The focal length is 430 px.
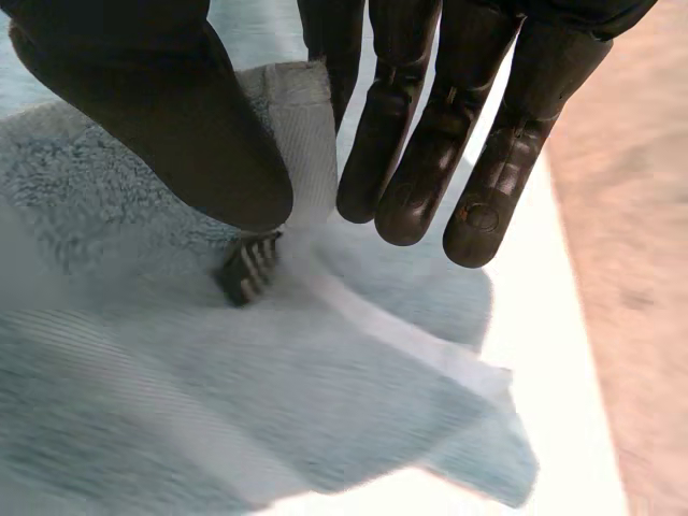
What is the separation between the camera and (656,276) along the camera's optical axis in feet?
1.756

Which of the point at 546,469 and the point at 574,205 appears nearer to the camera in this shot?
the point at 546,469

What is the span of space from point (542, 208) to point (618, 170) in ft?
0.368

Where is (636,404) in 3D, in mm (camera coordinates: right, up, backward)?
(379, -192, -535)

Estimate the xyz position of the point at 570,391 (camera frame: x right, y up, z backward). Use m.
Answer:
(0.284, -0.170, -0.519)

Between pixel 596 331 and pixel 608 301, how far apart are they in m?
0.045

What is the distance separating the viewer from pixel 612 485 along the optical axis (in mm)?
523

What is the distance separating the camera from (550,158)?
643 millimetres

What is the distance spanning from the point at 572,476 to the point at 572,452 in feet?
0.087

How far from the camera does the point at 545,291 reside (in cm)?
54.3

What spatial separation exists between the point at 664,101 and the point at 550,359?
0.370 m

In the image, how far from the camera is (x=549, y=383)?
0.496 metres

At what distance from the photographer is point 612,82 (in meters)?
0.593

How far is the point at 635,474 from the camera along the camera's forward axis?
529 millimetres

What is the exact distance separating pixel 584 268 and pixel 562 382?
175 mm

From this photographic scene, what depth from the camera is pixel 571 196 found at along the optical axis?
2.027 feet

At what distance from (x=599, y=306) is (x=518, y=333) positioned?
0.597 feet

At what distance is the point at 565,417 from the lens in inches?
19.56

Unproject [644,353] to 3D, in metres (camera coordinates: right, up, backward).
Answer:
(0.388, -0.126, -0.535)

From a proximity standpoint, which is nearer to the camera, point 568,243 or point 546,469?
point 546,469
